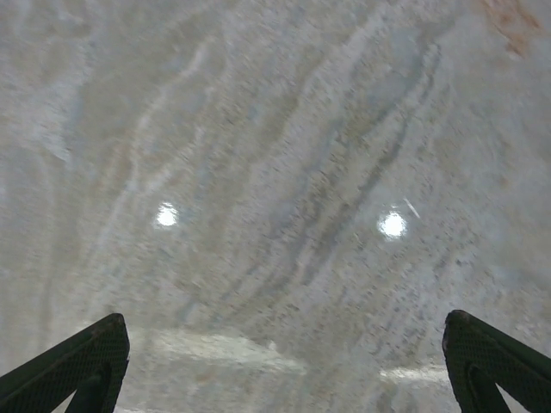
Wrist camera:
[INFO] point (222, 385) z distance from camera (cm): 16.3
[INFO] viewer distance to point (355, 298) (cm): 15.7
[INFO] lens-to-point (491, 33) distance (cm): 15.8
